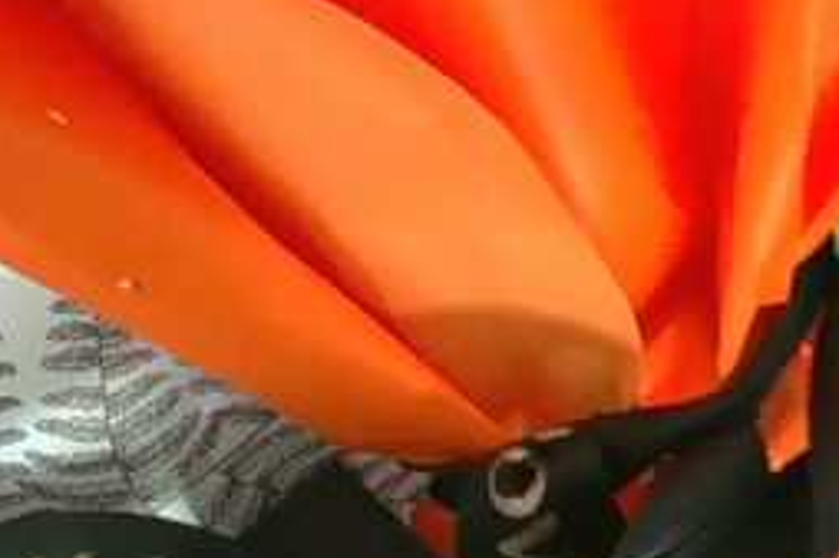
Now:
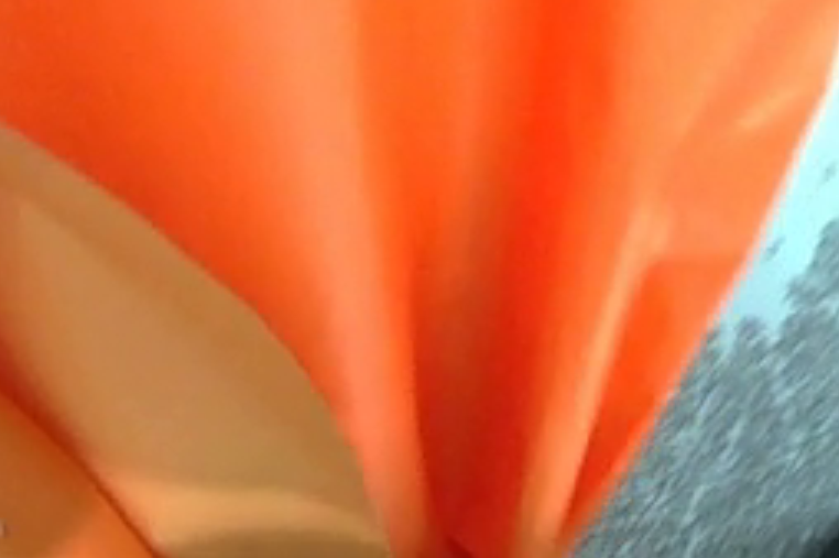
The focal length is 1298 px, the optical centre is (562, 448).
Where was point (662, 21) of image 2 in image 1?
out of view
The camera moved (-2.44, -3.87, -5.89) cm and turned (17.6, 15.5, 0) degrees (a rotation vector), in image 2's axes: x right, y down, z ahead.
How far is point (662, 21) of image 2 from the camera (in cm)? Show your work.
In image 1: out of view, so can't triangulate
Depth ~ 17.6 cm
